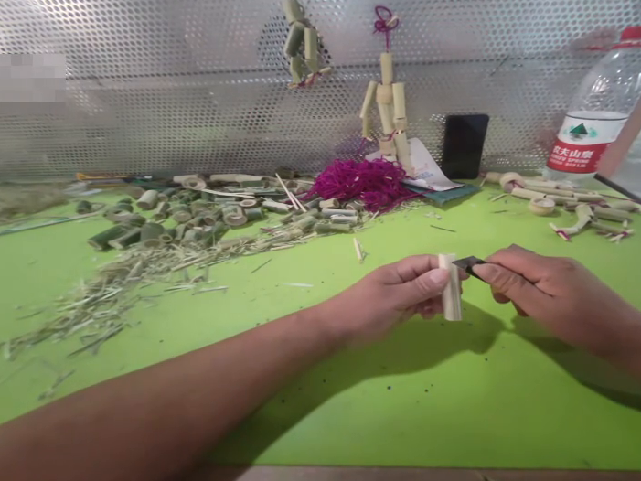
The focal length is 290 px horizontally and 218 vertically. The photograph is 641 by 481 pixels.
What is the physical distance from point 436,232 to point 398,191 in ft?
0.445

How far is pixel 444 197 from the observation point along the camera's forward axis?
0.476 metres

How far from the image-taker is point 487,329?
0.908 feet

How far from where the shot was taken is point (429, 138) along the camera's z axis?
0.555 metres

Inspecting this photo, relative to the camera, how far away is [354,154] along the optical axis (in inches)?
28.93

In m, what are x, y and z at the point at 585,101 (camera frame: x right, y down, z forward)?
(0.431, -0.300, 0.372)

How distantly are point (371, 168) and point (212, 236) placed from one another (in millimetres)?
301

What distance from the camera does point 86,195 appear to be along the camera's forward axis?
0.756 metres

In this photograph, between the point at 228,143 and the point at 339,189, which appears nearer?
the point at 339,189

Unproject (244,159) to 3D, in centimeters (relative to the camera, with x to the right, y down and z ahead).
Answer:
(-18.4, -27.1, 74.4)

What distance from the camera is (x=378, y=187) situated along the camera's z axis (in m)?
0.503

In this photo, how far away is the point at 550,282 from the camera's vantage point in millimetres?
190

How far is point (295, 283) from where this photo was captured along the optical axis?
0.387m

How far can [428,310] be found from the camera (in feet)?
0.878

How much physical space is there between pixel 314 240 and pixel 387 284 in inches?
8.85

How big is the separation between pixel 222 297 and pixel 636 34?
0.732 metres

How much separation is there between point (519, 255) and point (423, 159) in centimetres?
42.9

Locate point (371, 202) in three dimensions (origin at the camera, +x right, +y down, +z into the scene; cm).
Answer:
(9.0, -8.9, 48.9)

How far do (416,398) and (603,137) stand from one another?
578 mm
